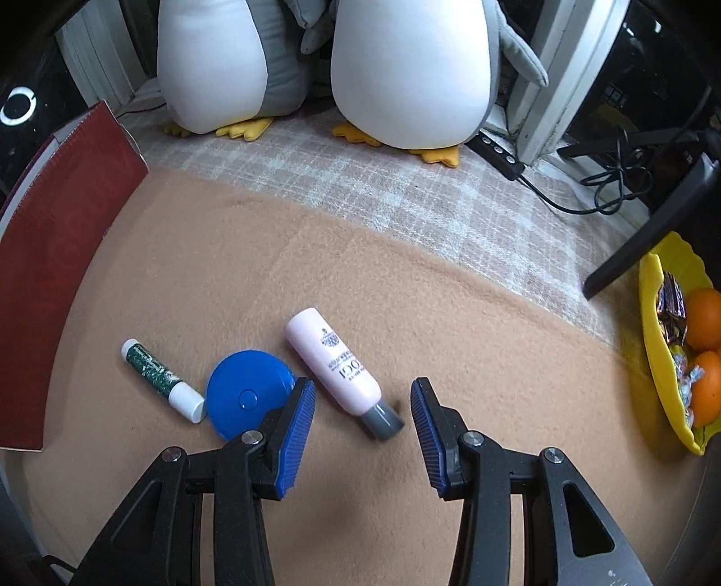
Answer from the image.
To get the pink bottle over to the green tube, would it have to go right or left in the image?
Left.

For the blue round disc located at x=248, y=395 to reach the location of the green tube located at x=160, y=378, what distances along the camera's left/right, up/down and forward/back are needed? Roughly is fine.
Left by 6 centimeters, up by 0 centimeters, back by 0 centimeters.

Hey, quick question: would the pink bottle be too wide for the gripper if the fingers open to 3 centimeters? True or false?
False.

